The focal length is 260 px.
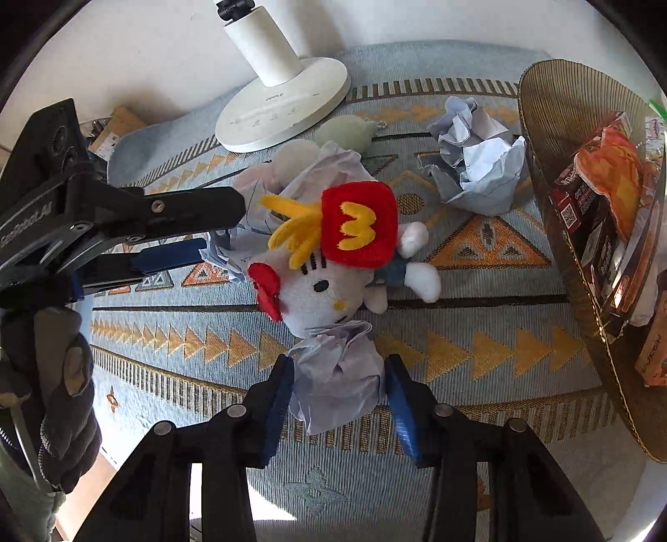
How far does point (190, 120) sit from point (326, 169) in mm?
363

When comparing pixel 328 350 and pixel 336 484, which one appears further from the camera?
pixel 336 484

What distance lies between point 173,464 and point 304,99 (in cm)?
26.7

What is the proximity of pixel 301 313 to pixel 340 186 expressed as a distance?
0.06 m

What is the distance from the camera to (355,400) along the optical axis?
11.0 centimetres

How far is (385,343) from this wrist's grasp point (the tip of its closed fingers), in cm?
3.1

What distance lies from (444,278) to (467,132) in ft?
0.27

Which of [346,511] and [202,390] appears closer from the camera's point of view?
[346,511]

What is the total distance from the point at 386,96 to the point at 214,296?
23.1 centimetres

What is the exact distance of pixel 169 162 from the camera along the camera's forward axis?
27.5 cm

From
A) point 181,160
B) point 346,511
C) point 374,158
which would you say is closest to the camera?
point 346,511

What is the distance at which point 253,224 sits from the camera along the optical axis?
0.418ft

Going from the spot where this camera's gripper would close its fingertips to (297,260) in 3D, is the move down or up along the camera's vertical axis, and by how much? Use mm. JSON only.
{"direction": "up", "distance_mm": 51}

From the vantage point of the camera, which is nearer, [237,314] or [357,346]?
[357,346]

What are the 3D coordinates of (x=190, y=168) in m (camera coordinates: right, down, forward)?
(-0.176, -0.153, 0.246)

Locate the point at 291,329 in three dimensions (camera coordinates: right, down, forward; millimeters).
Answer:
(-22, 17, 127)

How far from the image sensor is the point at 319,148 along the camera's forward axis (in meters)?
0.15

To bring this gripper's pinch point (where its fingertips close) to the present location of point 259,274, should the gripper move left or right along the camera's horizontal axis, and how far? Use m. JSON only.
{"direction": "left", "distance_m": 0.033}

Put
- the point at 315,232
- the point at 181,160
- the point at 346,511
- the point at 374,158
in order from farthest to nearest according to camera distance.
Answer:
the point at 181,160, the point at 374,158, the point at 346,511, the point at 315,232

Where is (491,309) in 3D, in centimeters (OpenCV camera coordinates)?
(8.7, 0.8, 12.6)

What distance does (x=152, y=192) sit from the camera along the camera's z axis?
0.27m

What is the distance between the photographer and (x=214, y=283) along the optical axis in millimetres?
191

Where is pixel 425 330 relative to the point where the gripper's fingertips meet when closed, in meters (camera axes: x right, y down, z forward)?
(0.048, -0.017, 0.007)

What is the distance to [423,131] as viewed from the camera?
0.16m

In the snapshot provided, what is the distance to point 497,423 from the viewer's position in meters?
0.11

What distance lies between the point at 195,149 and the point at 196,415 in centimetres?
30.6

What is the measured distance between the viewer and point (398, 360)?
0.362 ft
